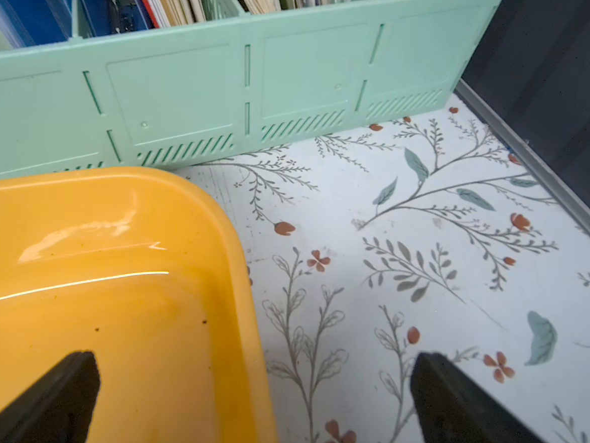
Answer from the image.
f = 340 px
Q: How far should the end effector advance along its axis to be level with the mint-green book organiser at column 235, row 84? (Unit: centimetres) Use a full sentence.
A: The approach depth from the fingertips to the mint-green book organiser is about 13 cm.
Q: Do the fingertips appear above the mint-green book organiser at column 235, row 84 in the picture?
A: No.
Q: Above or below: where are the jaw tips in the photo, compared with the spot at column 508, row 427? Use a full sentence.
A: In the photo, the jaw tips are above the spot at column 508, row 427.
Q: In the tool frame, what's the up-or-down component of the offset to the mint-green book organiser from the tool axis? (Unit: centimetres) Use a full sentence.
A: For the arm to point straight at the mint-green book organiser, its up/down shift in the gripper's own frame is 5 cm up.
